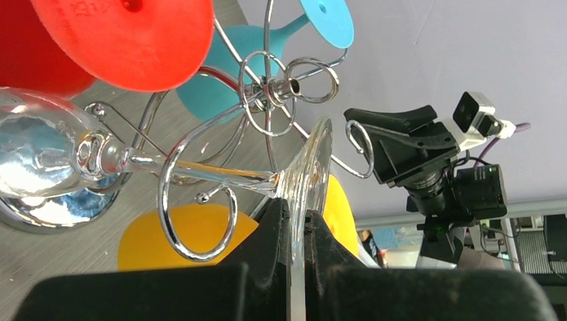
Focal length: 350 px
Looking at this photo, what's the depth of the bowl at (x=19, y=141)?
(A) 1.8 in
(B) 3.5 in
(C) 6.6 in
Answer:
(C)
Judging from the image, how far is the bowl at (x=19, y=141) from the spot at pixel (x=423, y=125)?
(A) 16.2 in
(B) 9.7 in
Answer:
(A)
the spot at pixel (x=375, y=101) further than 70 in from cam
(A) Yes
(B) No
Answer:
(B)
